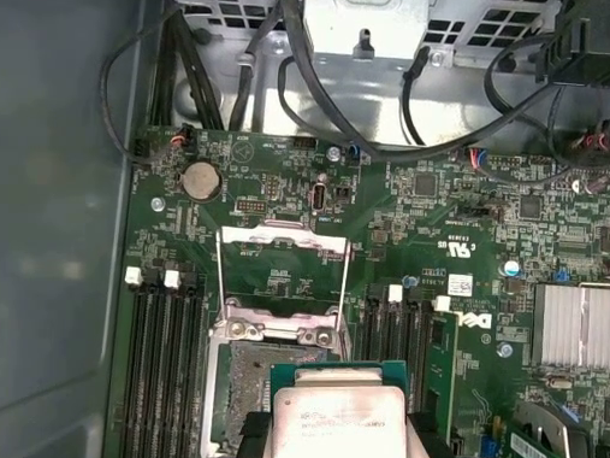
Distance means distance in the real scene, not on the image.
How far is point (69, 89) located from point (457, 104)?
204 mm

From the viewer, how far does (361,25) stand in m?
0.187

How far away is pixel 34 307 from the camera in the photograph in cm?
18.8

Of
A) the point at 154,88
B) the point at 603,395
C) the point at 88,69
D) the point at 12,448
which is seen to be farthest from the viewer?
the point at 154,88

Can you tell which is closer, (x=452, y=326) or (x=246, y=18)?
(x=452, y=326)

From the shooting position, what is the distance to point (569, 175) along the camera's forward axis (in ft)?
0.854

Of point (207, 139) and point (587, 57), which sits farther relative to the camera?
point (207, 139)

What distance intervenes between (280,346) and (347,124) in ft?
0.387

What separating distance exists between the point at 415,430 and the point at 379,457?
18 millimetres

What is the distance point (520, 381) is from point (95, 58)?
26.7 centimetres

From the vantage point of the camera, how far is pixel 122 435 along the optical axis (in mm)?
250

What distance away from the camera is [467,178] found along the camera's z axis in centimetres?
26.2

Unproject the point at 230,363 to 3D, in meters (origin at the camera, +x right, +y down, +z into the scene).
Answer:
(-0.040, 0.072, 0.252)

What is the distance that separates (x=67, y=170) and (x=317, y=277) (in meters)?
0.131

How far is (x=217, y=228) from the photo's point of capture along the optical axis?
0.263 m

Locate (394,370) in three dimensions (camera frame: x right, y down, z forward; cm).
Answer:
(3.1, 4.9, 16.2)

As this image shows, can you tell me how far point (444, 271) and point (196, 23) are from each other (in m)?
0.199

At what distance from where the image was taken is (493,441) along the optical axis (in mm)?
237

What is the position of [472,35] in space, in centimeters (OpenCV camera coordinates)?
(9.2, -10.6, 26.4)

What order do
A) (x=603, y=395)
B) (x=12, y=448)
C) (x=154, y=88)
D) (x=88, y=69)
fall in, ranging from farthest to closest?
(x=154, y=88) > (x=603, y=395) > (x=88, y=69) > (x=12, y=448)

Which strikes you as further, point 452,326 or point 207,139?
point 207,139

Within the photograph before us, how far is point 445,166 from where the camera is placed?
26.3 centimetres

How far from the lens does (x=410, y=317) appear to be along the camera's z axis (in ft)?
0.818
